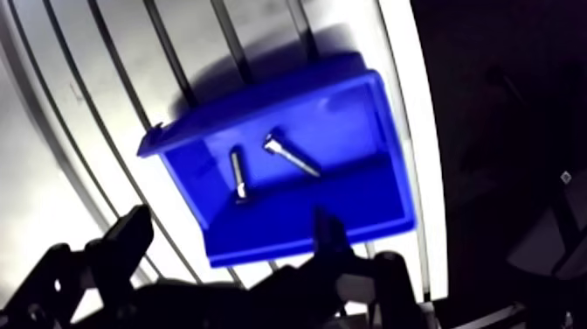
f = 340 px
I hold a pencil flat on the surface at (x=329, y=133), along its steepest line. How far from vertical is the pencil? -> 89 degrees
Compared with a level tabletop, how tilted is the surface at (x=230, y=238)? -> 85 degrees
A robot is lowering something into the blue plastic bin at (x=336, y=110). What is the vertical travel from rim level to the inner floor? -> 7.2 centimetres
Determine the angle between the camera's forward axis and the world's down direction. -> 31 degrees
